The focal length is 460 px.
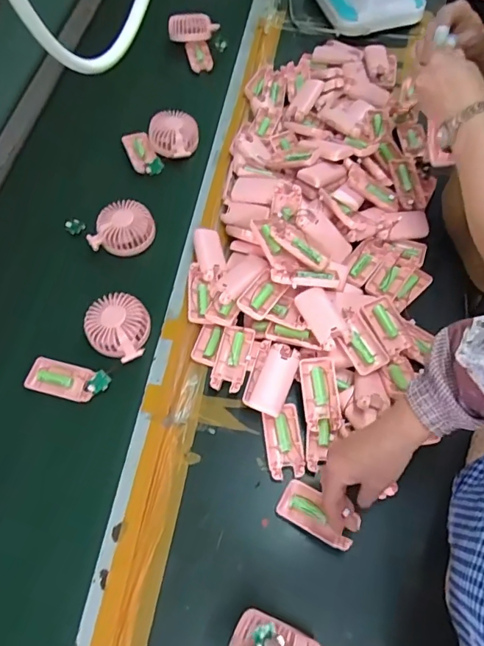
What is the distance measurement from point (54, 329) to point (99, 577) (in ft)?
1.108

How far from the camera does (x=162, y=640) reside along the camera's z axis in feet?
1.693

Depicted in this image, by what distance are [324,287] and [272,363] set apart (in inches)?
5.23

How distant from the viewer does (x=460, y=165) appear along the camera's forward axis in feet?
1.747

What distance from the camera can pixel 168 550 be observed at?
55.2 centimetres

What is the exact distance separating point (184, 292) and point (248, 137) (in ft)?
1.032

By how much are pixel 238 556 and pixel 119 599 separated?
142 millimetres

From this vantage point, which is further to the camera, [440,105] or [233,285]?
[233,285]

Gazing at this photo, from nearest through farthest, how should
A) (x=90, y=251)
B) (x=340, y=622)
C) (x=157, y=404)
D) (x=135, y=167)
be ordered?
(x=340, y=622) < (x=157, y=404) < (x=90, y=251) < (x=135, y=167)

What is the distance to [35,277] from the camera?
0.732 metres

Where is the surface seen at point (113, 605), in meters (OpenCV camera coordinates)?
(-0.144, 0.316, 0.515)

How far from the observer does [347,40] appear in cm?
104.0

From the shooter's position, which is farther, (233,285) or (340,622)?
(233,285)

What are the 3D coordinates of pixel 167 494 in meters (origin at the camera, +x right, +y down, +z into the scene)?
(-0.093, 0.213, 0.574)

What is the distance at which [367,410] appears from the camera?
577mm

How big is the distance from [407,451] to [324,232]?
1.189ft

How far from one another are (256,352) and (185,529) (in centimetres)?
24.3

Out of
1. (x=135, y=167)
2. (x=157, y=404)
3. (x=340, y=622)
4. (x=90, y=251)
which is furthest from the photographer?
(x=135, y=167)

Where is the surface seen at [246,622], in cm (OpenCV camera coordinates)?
(0.5, 30.1, 46.3)

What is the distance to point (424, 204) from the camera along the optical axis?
2.515ft

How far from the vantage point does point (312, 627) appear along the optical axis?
524 millimetres

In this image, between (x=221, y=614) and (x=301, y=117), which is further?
(x=301, y=117)

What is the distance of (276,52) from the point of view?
1.041 metres
